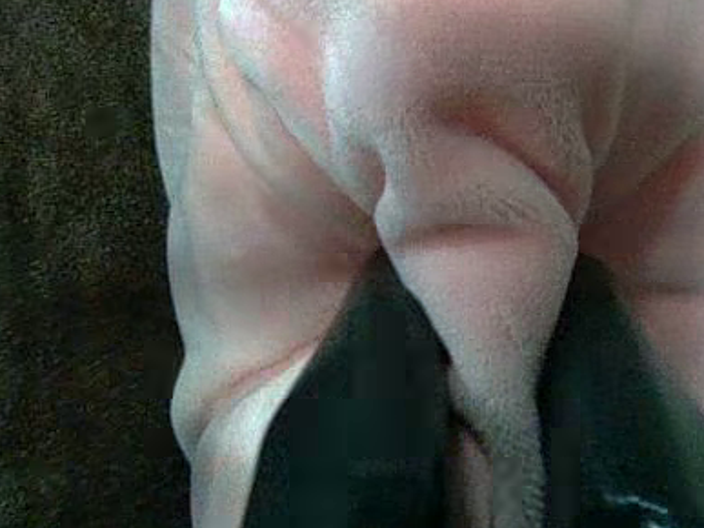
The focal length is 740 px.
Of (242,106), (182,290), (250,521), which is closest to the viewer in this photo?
(250,521)

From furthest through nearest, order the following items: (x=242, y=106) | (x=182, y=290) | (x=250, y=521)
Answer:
1. (x=182, y=290)
2. (x=242, y=106)
3. (x=250, y=521)

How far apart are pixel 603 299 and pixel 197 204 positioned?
0.201 feet

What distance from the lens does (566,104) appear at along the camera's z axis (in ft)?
0.225

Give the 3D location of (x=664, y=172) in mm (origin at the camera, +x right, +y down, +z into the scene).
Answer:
(39, -11, 89)

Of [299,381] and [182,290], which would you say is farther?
[182,290]

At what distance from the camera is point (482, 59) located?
0.065 metres

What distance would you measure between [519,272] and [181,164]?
6.2 cm

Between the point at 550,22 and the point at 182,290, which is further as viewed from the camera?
the point at 182,290

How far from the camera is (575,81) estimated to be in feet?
0.225

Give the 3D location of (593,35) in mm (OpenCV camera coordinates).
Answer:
(23, -22, 68)

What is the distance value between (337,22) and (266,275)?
0.046 m

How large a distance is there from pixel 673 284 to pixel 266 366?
5.9cm

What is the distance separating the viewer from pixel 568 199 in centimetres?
7.2

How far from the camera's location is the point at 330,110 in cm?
7.2

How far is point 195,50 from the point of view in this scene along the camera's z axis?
10.7 cm

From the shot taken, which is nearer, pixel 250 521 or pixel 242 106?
pixel 250 521

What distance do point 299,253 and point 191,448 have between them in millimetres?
36

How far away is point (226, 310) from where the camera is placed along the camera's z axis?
111 millimetres

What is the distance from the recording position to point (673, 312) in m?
0.099

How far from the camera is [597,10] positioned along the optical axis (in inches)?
2.65

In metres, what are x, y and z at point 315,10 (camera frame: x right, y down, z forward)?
(-0.004, -0.025, 0.071)

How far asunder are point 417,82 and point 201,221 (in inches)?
2.07
